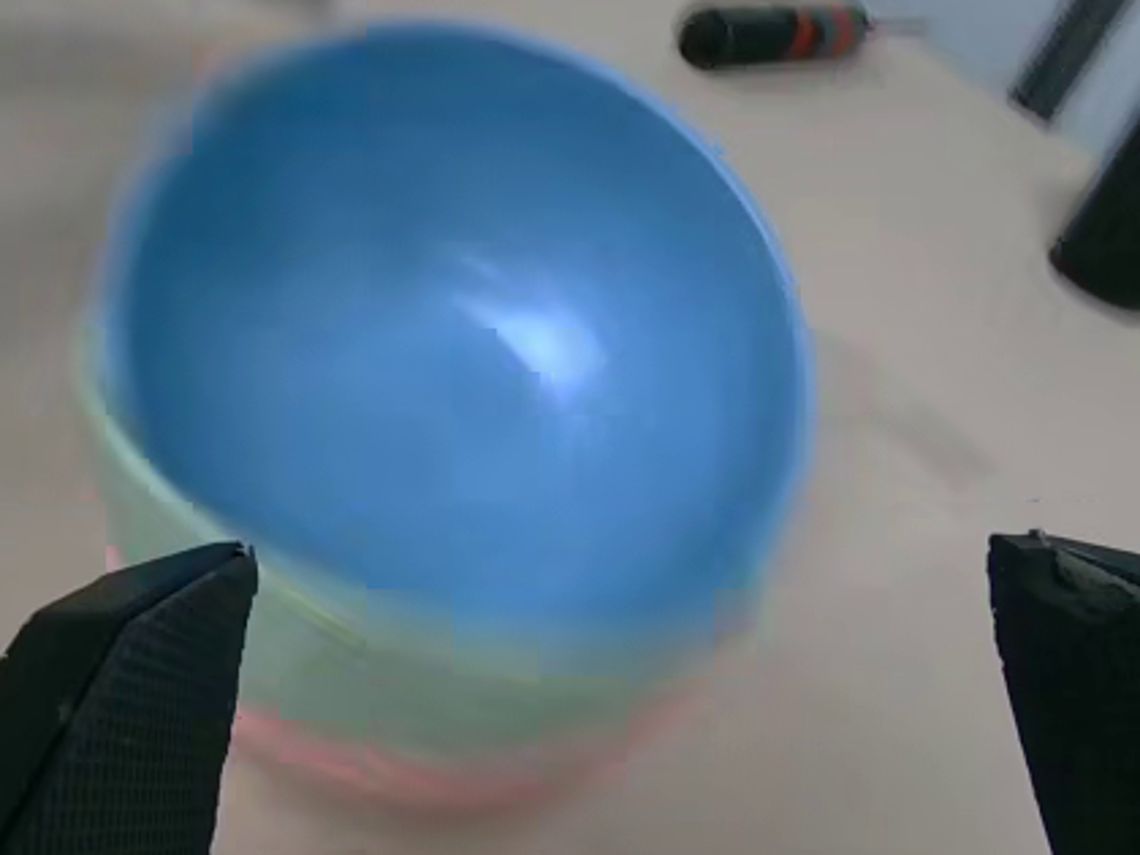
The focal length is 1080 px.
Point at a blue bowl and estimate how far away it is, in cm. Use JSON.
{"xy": [451, 324], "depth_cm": 25.7}
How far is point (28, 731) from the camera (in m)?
0.066
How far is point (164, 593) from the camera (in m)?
0.085
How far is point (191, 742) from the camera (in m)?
0.086
